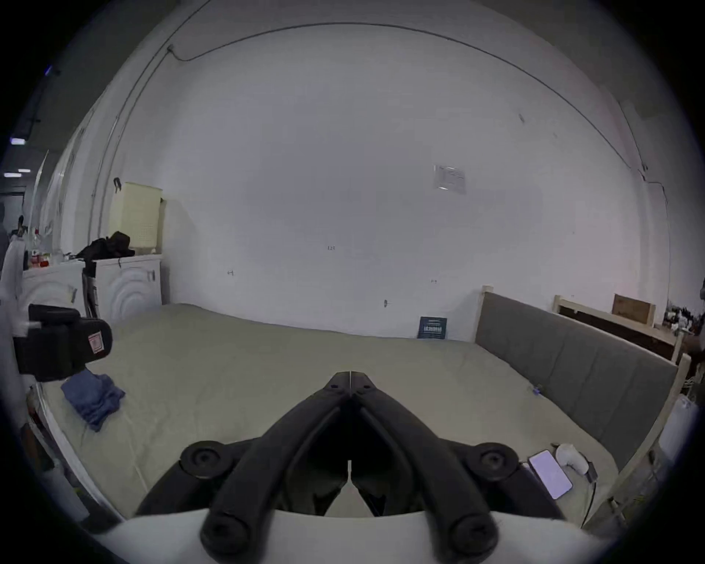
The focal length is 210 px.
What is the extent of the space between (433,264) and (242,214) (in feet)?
3.904

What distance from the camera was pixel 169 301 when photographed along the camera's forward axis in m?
1.203

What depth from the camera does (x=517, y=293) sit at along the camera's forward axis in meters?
1.150

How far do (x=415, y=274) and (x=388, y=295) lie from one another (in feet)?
0.647

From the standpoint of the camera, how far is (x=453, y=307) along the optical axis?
3.848 feet

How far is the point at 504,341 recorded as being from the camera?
80.0cm

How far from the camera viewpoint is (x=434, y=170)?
107.9cm

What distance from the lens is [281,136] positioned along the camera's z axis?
3.453 feet

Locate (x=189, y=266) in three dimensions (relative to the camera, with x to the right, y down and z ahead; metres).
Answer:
(-1.145, -0.114, 1.172)

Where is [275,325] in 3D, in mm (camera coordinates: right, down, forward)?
(-433, 242, 1110)

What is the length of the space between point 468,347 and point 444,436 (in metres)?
0.707

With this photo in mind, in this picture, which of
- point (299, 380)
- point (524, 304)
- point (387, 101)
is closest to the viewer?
point (299, 380)

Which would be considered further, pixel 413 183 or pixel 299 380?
pixel 413 183

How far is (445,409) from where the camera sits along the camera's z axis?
0.518 meters

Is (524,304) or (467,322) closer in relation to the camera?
(524,304)

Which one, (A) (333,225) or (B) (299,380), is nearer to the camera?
(B) (299,380)

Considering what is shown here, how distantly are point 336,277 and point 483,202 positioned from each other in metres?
1.037

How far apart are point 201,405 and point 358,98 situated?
1.705 m

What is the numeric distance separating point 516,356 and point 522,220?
0.973m

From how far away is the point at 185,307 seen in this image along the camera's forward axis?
1.081 metres

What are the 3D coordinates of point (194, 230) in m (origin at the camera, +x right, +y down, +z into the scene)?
(-1.094, -0.360, 1.143)

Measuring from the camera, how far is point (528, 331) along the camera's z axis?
65.5 centimetres

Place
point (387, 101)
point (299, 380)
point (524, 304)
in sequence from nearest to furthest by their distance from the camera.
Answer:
point (299, 380) < point (524, 304) < point (387, 101)
